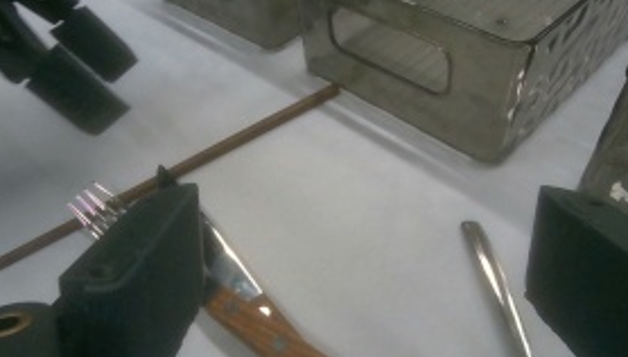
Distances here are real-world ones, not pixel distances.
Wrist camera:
Distance (the point at <362, 132>, the point at <626, 55>)	0.187 meters
depth at the point at <308, 324>	0.211 meters
depth reading for the point at <626, 55>	0.318 meters
distance from the point at <430, 177> to the point at <240, 127>	0.119 meters
